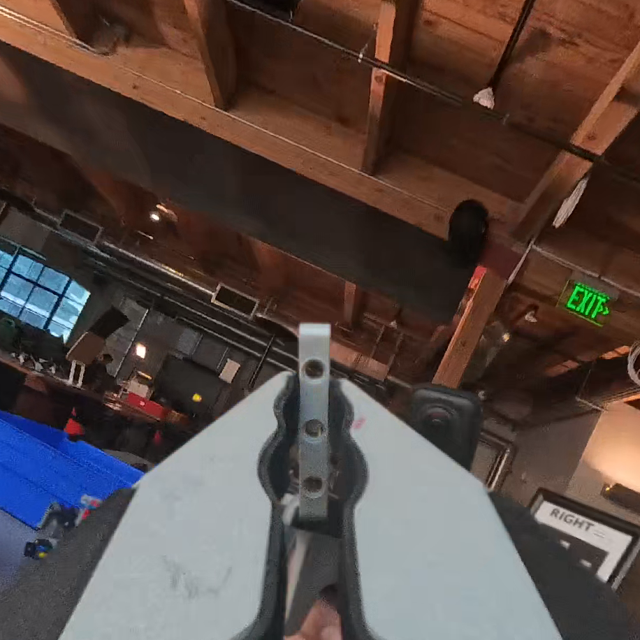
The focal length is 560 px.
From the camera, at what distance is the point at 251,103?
15.767 ft

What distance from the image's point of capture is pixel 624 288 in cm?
424.5

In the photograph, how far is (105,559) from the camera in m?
0.08

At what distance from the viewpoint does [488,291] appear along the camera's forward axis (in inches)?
171.21

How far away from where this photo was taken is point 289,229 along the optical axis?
180.33 inches

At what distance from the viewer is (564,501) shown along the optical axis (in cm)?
117.5

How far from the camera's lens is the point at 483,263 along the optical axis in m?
4.42

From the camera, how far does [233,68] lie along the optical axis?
4675mm

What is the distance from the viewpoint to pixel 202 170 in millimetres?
4717
